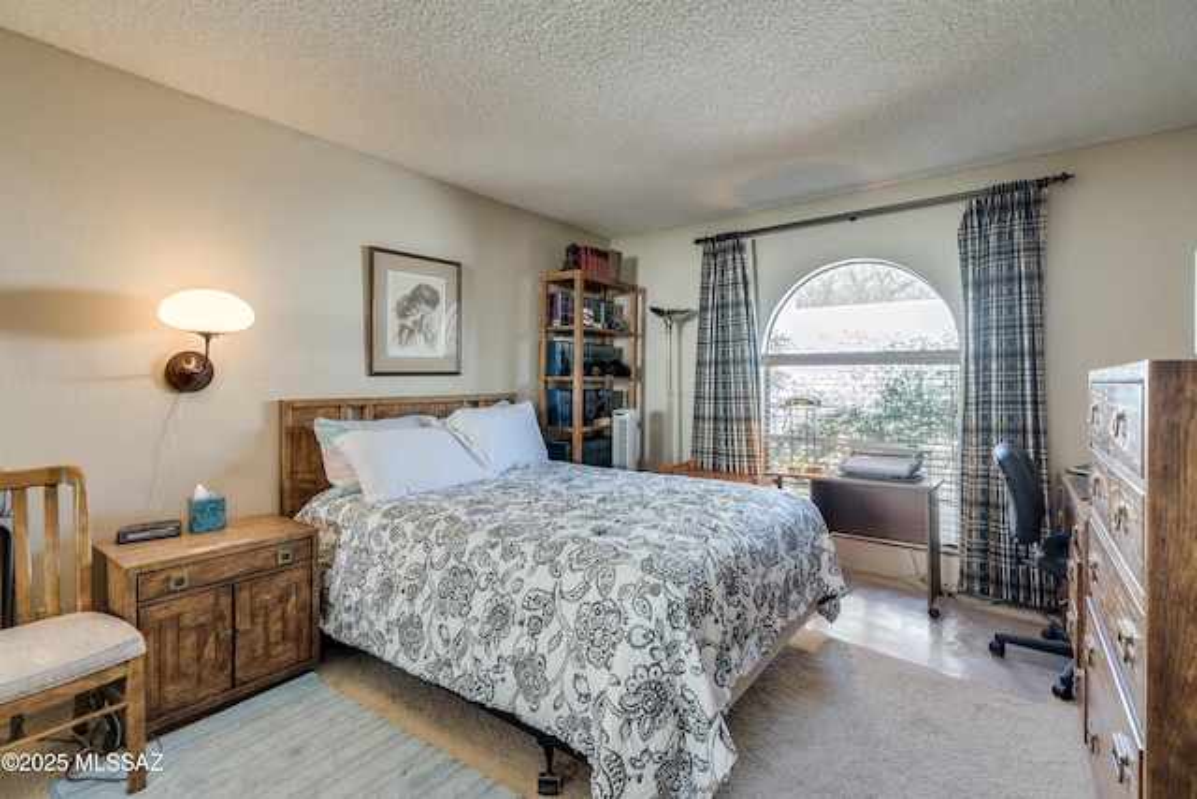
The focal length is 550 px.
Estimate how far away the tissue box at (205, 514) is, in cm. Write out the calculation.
Edge pixels: (210, 495), (210, 532)
Physical span ≈ 16.3 cm
Span in the image = 532 - 495 = 37 px
Depth = focal length · physical span / span in the image = 550 · 16.3 / 37 = 242.3 cm
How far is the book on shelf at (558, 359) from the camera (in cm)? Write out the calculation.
Edge pixels: (559, 338), (559, 376)
Physical span ≈ 30.3 cm
Span in the image = 376 - 338 = 38 px
Depth = focal length · physical span / span in the image = 550 · 30.3 / 38 = 438.6 cm
